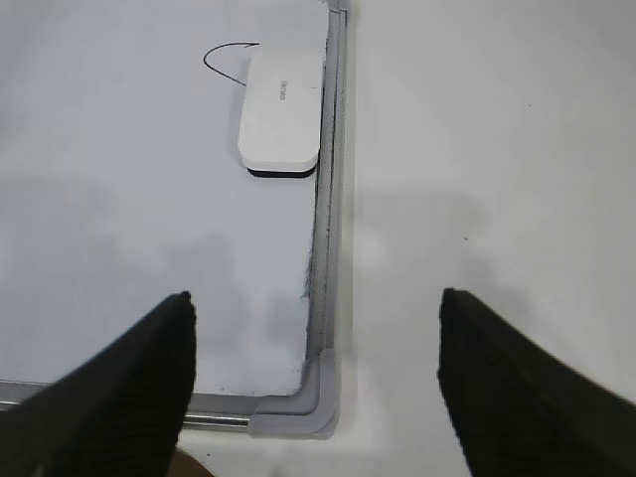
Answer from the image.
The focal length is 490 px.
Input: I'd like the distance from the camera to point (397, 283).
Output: 34.0 centimeters
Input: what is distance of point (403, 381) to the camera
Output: 30.3 centimeters
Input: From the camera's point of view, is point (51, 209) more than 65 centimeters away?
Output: Nope
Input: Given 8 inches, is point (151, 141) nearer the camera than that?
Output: Nope
